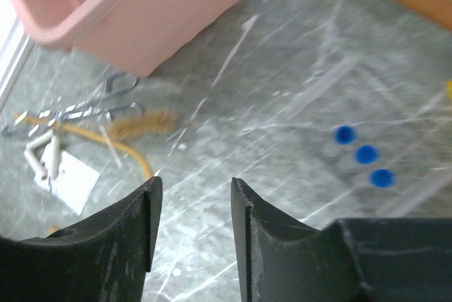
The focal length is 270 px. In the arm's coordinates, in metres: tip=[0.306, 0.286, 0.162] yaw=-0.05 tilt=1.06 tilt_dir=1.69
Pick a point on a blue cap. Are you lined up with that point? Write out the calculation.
Blue cap: pixel (382, 176)
Where the gripper would land if lowered vertically: (242, 189)
Error right in the image ≈ 0.135 m
Error up in the image ≈ 0.012 m
Image right, in the arm's axes = (cos(yaw), sin(yaw)) = (cos(-0.05), sin(-0.05)) = (0.999, -0.050)
Image up, in the arm's axes = (-sin(yaw), cos(yaw)) = (0.050, 0.999)
Move = error right × image right + error up × image up = 0.135 × (0.999, -0.050) + 0.012 × (0.050, 0.999) = (0.135, 0.005) m
Target = tip + move = (0.306, 0.286) + (0.135, 0.005) = (0.441, 0.291) m
Distance to move = √(0.135² + 0.005²) = 0.135 m
Lined up (within 0.02 m)? 0.135 ≥ 0.02, so no
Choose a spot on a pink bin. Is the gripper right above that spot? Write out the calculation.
Pink bin: pixel (132, 33)
Where the gripper would land if lowered vertically: (242, 189)
Error right in the image ≈ -0.085 m
Error up in the image ≈ 0.143 m
Image right, in the arm's axes = (cos(yaw), sin(yaw)) = (cos(-0.05), sin(-0.05)) = (0.999, -0.050)
Image up, in the arm's axes = (-sin(yaw), cos(yaw)) = (0.050, 0.999)
Move = error right × image right + error up × image up = -0.085 × (0.999, -0.050) + 0.143 × (0.050, 0.999) = (-0.078, 0.147) m
Target = tip + move = (0.306, 0.286) + (-0.078, 0.147) = (0.228, 0.433) m
Distance to move = √((-0.078)² + 0.147²) = 0.166 m
Lined up (within 0.02 m)? 0.166 ≥ 0.02, so no
